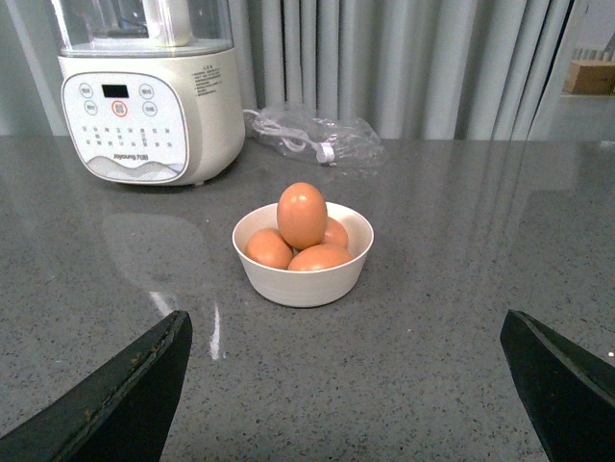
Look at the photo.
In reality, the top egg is 1.6 inches wide.
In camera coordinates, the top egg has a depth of 11.9 inches.
